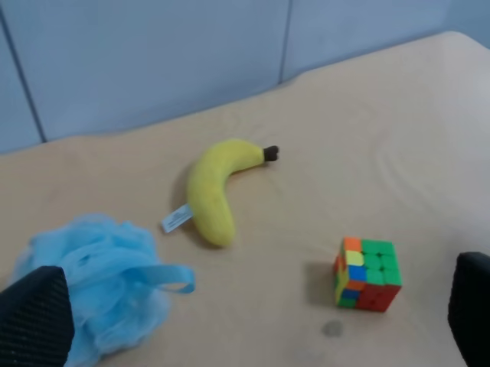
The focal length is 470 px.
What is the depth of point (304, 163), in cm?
66.3
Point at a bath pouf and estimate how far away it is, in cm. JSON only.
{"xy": [100, 287], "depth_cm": 40.4}
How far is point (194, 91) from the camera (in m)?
0.732
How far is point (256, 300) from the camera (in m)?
0.512
